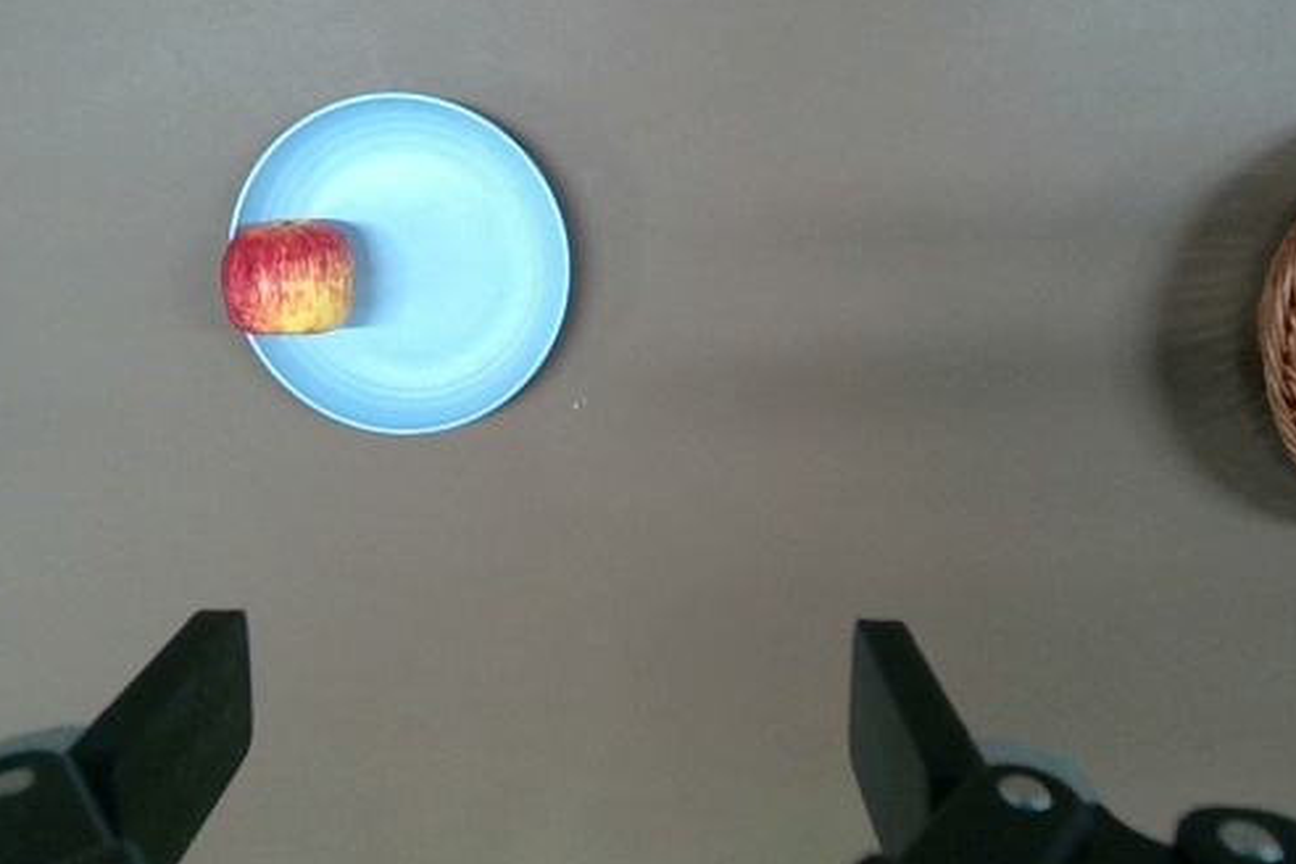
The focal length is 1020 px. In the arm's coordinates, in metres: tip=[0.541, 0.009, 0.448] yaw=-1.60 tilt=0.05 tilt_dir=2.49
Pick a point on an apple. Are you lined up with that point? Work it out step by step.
Apple: pixel (288, 277)
Spot straight below the gripper: (622, 299)
Gap right in the picture ≈ -0.178 m
Gap up in the picture ≈ 0.023 m
Picture right, in the arm's axes = (cos(yaw), sin(yaw)) = (cos(-1.60), sin(-1.60)) = (-0.029, -1.000)
Picture up, in the arm's axes = (-sin(yaw), cos(yaw)) = (1.000, -0.029)
Move = gap right · picture right + gap up · picture up = -0.178 · (-0.029, -1.000) + 0.023 · (1.000, -0.029) = (0.028, 0.177) m
New position = tip + move = (0.541, 0.009) + (0.028, 0.177) = (0.569, 0.186) m
Length of the move = √(0.028² + 0.177²) = 0.179 m
Lined up (within 0.02 m)? 0.179 ≥ 0.02, so no
